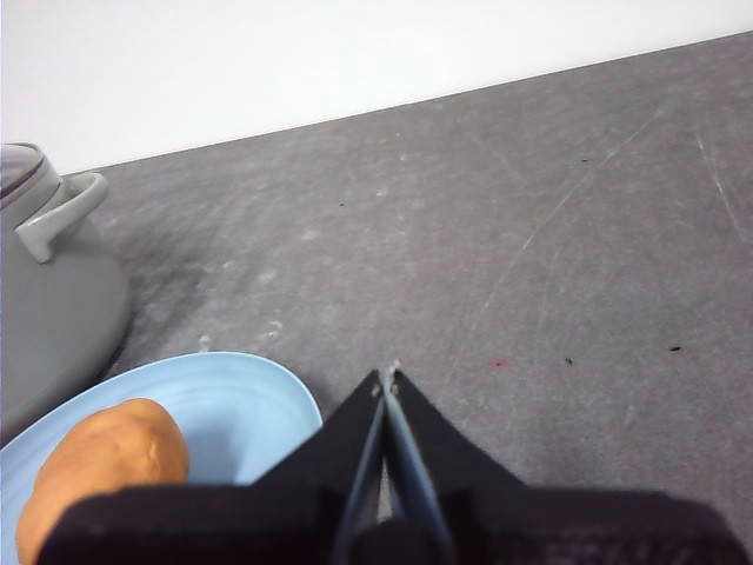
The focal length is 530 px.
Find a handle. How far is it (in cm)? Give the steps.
Pixel: (35, 241)
Edge pixels: (27, 248), (104, 179)
Size in pixels = sqrt((104 - 27)**2 + (248 - 179)**2) = 103 px
Real size ~ 5.9 cm
Depth = focal length * real size / size in pixels = 530 * 5.9 / 103 = 30.4 cm
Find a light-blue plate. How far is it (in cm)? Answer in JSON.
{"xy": [241, 411], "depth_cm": 30.4}
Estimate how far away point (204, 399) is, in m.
0.318
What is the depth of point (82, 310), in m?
0.336
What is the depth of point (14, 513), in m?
0.275
